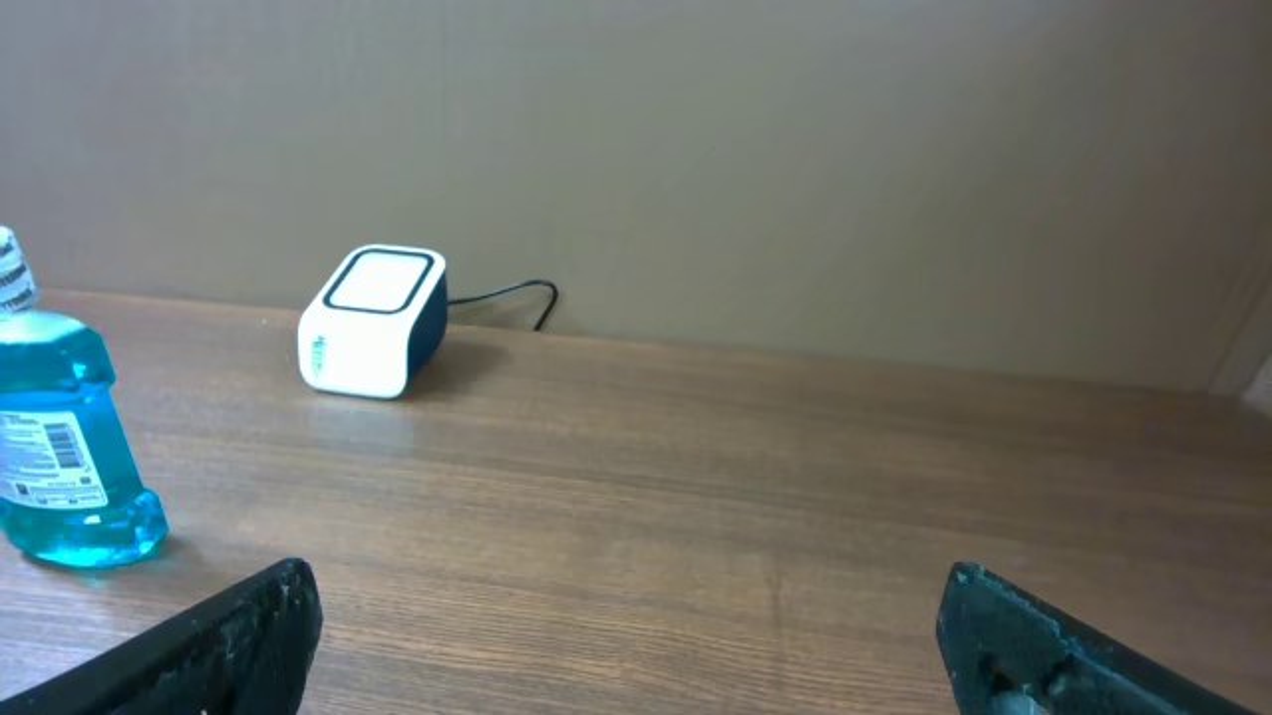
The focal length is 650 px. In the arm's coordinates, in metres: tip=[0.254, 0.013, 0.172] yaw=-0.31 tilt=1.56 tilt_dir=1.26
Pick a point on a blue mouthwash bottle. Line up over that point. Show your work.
Blue mouthwash bottle: pixel (86, 519)
Spot straight below the gripper: below the picture
Gap right in the picture ≈ -0.265 m
Gap up in the picture ≈ 0.181 m
Picture right, in the arm's axes = (cos(yaw), sin(yaw)) = (cos(-0.31), sin(-0.31)) = (0.952, -0.305)
Picture up, in the arm's axes = (-sin(yaw), cos(yaw)) = (0.305, 0.952)
Move = gap right * picture right + gap up * picture up = -0.265 * (0.952, -0.305) + 0.181 * (0.305, 0.952) = (-0.197, 0.253) m
Goal = tip + move = (0.254, 0.013) + (-0.197, 0.253) = (0.057, 0.266) m
Length of the move = sqrt((-0.197)^2 + 0.253^2) = 0.321 m
Lined up already (within 0.02 m)? 0.321 >= 0.02, so no
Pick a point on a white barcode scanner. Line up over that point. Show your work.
White barcode scanner: pixel (372, 320)
Spot straight below the gripper: below the picture
Gap right in the picture ≈ -0.193 m
Gap up in the picture ≈ 0.385 m
Picture right, in the arm's axes = (cos(yaw), sin(yaw)) = (cos(-0.31), sin(-0.31)) = (0.952, -0.305)
Picture up, in the arm's axes = (-sin(yaw), cos(yaw)) = (0.305, 0.952)
Move = gap right * picture right + gap up * picture up = -0.193 * (0.952, -0.305) + 0.385 * (0.305, 0.952) = (-0.066, 0.425) m
Goal = tip + move = (0.254, 0.013) + (-0.066, 0.425) = (0.188, 0.438) m
Length of the move = sqrt((-0.066)^2 + 0.425^2) = 0.430 m
Lined up already (within 0.02 m)? 0.430 >= 0.02, so no
